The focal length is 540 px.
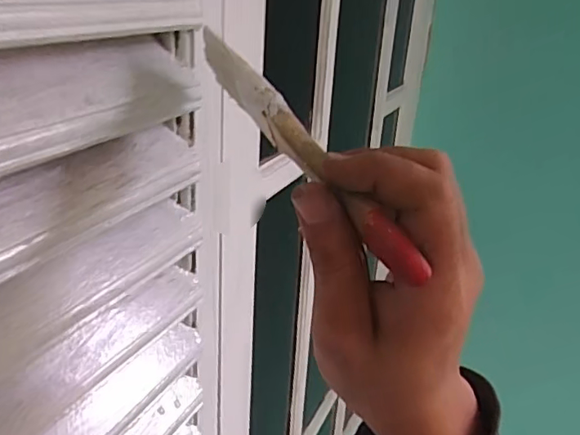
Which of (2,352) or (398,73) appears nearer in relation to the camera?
(2,352)

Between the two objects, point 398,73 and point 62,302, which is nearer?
point 62,302

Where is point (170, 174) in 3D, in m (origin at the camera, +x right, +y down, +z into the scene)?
(-0.068, -0.024, 0.309)

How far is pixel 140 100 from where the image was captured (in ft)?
0.885

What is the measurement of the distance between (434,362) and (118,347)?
18.3 cm

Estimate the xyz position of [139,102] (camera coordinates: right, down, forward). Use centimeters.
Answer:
(-7.5, -5.7, 27.0)

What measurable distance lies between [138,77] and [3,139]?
0.276 ft

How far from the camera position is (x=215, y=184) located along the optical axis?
365mm

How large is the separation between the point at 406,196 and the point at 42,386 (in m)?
0.198

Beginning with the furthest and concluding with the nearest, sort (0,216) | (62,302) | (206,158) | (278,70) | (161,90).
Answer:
(278,70) > (206,158) > (161,90) > (62,302) > (0,216)

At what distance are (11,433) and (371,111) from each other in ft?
1.914

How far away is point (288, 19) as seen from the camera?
0.757 metres

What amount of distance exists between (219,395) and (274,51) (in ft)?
1.719

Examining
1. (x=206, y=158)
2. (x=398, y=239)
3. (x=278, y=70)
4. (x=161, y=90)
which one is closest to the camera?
(x=398, y=239)

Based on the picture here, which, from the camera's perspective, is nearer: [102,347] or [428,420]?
[428,420]

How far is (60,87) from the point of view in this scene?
23.6 centimetres

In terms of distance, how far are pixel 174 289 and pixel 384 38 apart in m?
0.486

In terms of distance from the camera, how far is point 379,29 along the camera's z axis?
69.5 cm

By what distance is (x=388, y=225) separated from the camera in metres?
0.190

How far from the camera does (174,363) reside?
1.195 ft

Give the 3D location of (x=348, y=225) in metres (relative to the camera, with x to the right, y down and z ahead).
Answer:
(0.022, 0.003, 0.206)

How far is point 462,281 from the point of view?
19.9cm

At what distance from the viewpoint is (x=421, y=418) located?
226 millimetres
